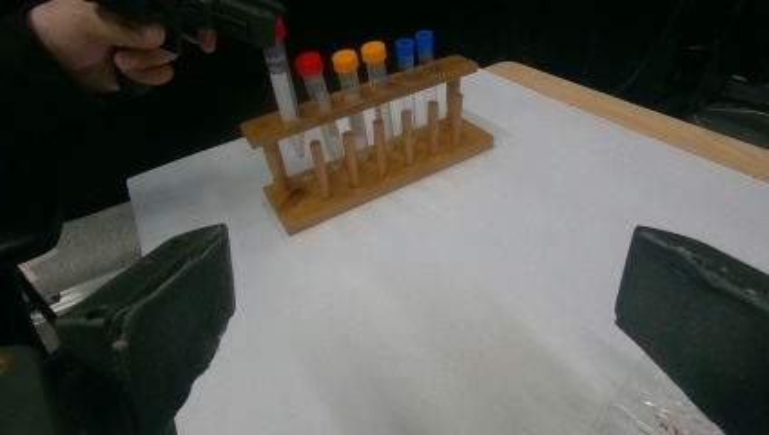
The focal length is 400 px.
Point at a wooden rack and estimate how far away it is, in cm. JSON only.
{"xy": [311, 194], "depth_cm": 37.3}
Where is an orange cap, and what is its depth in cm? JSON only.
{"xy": [345, 57], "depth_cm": 33.3}
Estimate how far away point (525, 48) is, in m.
1.471
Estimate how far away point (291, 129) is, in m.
0.333
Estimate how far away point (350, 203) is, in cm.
36.9
